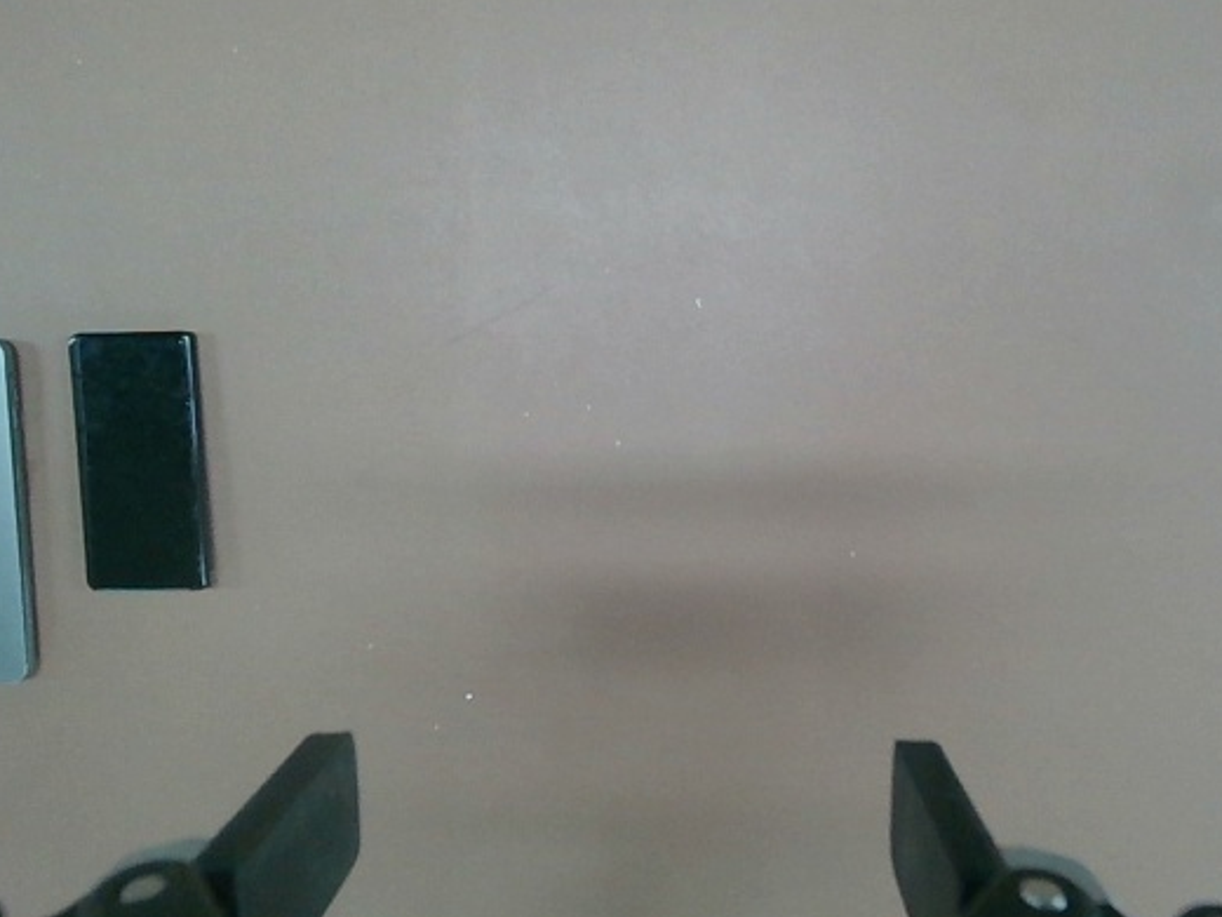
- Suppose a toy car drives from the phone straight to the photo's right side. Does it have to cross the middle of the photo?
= yes
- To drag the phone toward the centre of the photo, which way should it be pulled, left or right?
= right
